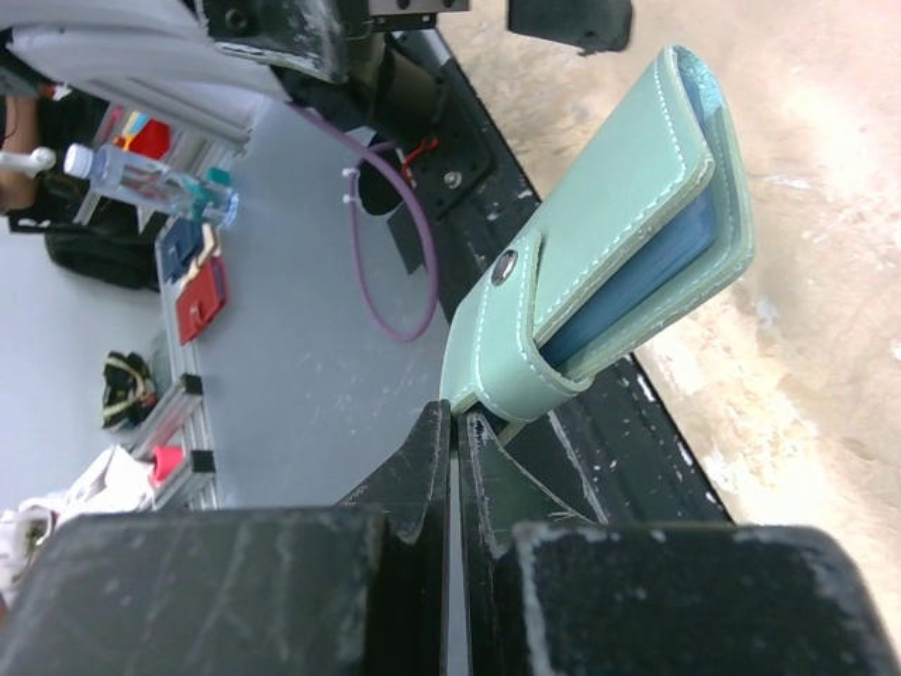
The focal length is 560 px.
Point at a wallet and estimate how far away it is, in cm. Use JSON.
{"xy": [642, 233], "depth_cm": 9.1}
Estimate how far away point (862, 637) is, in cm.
3.0
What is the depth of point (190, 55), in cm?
38.3
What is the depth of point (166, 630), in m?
0.030
